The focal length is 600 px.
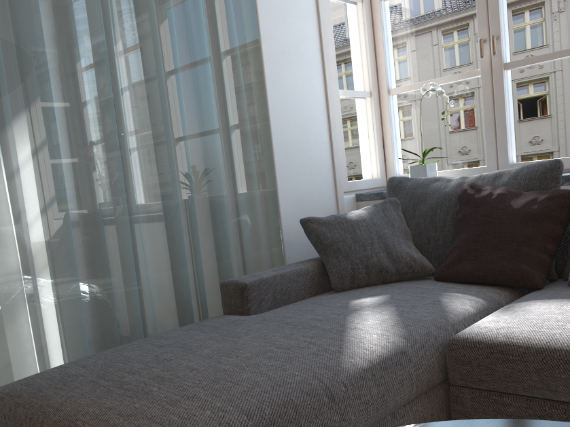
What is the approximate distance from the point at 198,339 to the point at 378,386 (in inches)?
25.3

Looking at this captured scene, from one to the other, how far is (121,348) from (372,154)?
20538 millimetres

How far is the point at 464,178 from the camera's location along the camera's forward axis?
8.86ft

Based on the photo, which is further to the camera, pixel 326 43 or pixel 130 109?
pixel 326 43

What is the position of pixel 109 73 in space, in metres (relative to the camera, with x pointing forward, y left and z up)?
(2.33, 0.67, 0.53)

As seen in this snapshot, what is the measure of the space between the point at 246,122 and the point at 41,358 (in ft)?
4.52

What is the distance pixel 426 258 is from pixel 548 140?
59.8 metres

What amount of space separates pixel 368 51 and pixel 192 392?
8.67ft

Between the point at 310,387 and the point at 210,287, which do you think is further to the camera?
the point at 210,287

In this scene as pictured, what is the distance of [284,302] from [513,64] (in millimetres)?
1720

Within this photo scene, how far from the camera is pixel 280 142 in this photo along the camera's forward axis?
2.99m

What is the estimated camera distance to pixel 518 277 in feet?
7.17

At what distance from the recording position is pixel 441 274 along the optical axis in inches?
95.6

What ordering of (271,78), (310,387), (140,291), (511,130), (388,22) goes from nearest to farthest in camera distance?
(310,387), (140,291), (271,78), (511,130), (388,22)

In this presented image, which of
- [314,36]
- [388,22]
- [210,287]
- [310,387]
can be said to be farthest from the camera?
[388,22]

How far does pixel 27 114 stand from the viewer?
2.09 meters

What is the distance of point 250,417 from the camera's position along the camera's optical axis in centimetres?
126

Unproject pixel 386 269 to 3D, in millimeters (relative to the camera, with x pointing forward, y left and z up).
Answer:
(2506, -424, -237)

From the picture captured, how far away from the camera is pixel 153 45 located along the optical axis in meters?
2.48

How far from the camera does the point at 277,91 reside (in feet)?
9.82

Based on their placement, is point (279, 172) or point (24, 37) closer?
point (24, 37)

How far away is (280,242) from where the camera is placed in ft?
9.70

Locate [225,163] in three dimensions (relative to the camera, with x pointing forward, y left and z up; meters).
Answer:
(2.72, 0.27, 0.22)
